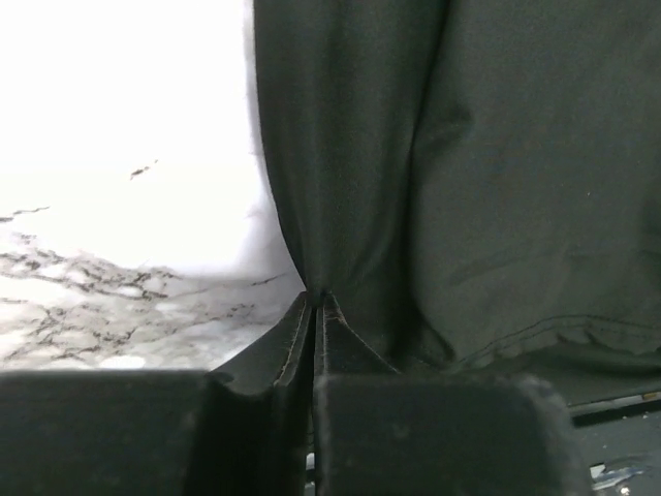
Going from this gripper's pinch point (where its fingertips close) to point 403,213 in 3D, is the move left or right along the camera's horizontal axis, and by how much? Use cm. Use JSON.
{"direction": "right", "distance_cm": 3.2}

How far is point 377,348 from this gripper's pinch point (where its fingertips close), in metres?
0.04

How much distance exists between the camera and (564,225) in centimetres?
17.8

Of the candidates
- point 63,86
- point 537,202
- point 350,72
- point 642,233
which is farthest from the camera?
point 642,233

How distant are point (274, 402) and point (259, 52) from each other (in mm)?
93

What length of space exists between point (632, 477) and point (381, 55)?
0.39 meters

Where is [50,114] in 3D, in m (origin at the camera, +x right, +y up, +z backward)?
(-0.072, 0.035, -0.102)

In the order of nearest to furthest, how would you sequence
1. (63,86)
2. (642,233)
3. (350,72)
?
(63,86), (350,72), (642,233)

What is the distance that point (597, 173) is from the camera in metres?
0.17

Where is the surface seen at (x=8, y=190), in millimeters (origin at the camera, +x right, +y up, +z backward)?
(-86, 16, -105)

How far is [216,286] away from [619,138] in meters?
0.17

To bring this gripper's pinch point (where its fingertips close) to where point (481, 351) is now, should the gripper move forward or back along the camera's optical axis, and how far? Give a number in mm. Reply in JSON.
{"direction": "forward", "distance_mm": 41}

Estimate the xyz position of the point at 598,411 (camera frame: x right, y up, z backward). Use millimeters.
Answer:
(182, -109, -274)

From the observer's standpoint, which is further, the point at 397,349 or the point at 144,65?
the point at 397,349

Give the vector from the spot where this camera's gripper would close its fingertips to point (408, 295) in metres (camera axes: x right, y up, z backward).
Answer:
(0.037, 0.002, -0.016)

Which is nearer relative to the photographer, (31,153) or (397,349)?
(31,153)

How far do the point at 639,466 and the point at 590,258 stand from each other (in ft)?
0.82

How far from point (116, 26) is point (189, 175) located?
0.132 feet

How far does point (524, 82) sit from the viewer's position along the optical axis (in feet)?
0.47

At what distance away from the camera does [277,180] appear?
0.13m

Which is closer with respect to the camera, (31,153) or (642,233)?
(31,153)

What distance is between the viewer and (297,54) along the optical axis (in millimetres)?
112

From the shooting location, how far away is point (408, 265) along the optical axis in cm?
15.8

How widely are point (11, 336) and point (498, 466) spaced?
0.14 metres

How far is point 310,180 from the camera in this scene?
128 mm

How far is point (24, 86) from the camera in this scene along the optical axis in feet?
0.32

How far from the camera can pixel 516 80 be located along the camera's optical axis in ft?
0.46
